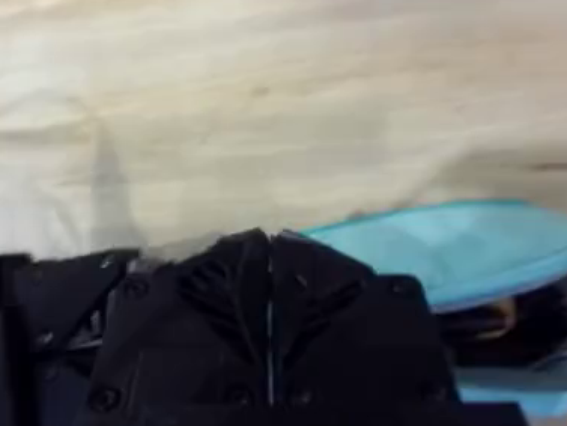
What's the distance to the spot at pixel (411, 176) from the camera position?
31.6 centimeters

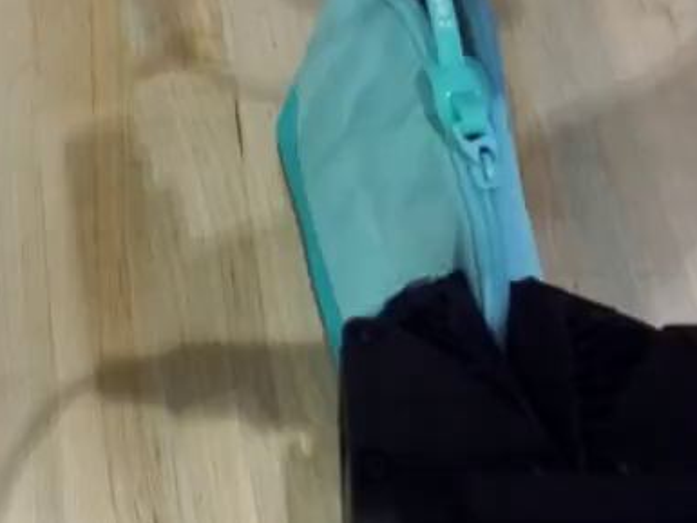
What's the distance to the spot at pixel (578, 507) from the camera position?
10.6 centimeters

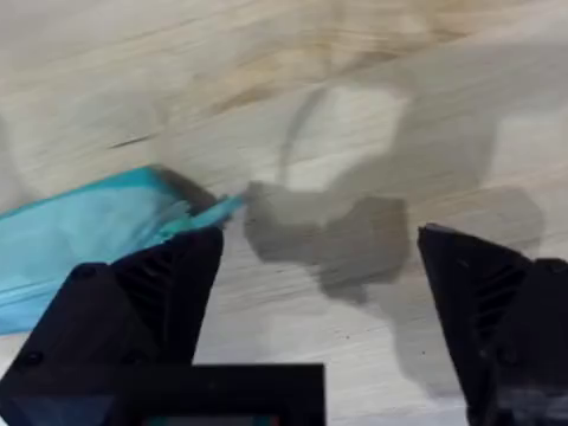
What's the distance to the spot at pixel (521, 37) from the camera position?
24.5 centimeters

